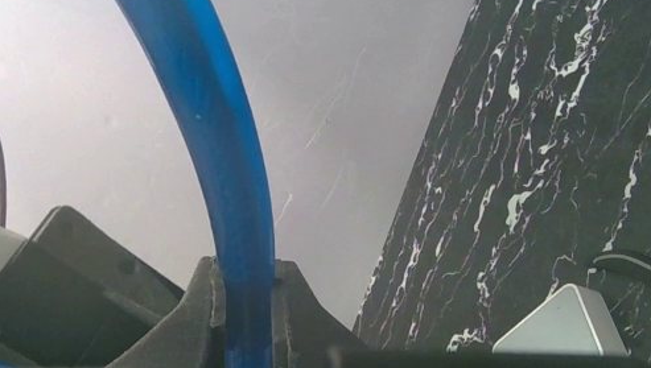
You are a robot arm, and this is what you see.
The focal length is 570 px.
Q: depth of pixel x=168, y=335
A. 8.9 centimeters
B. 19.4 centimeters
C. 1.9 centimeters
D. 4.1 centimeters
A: A
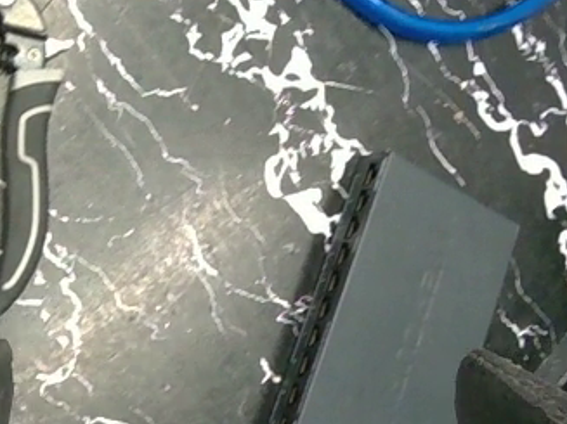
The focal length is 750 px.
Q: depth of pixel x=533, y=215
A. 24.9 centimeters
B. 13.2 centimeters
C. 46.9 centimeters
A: C
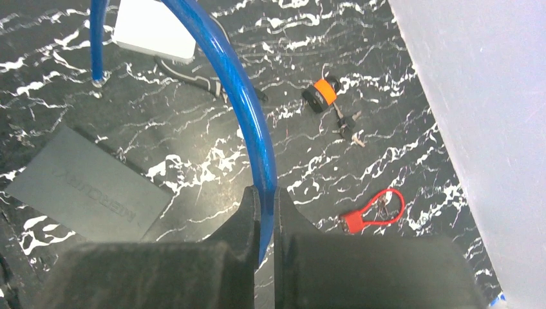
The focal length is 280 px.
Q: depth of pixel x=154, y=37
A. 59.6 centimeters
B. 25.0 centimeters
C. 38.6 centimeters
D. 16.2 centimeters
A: C
